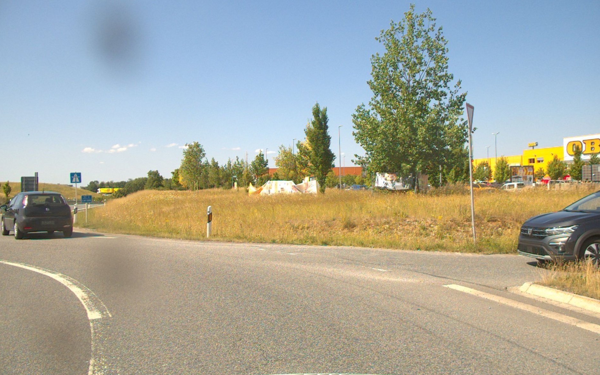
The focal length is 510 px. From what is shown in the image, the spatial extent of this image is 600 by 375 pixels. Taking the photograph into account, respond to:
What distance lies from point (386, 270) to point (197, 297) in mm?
3643

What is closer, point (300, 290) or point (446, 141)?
point (300, 290)

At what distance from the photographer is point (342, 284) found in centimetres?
790

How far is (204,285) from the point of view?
313 inches

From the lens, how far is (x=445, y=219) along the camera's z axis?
55.7ft

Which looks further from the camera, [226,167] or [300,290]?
[226,167]

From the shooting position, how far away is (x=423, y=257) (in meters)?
10.9

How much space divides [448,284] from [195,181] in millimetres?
56649

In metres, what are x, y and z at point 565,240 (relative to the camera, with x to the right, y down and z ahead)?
(4.86, 0.93, 9.41)

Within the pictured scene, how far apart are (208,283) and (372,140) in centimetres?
2198

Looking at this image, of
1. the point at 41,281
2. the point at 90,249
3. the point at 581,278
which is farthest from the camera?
the point at 90,249

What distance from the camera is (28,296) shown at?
23.6ft

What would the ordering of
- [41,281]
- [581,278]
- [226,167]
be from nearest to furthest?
[581,278] → [41,281] → [226,167]

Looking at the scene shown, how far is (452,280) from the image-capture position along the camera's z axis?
815cm

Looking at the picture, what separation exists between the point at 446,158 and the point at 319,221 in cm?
1349

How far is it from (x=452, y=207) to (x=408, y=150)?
13300 mm

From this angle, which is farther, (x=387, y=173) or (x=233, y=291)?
(x=387, y=173)

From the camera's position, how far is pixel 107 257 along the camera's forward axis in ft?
37.9

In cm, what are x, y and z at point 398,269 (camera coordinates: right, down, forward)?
(175, 140, 920)

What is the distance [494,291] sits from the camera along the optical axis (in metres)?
7.21

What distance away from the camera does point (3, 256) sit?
38.9 ft

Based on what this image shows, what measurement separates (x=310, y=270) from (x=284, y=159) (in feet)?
183

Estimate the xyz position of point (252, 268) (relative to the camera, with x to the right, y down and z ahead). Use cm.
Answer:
(-89, 143, 962)
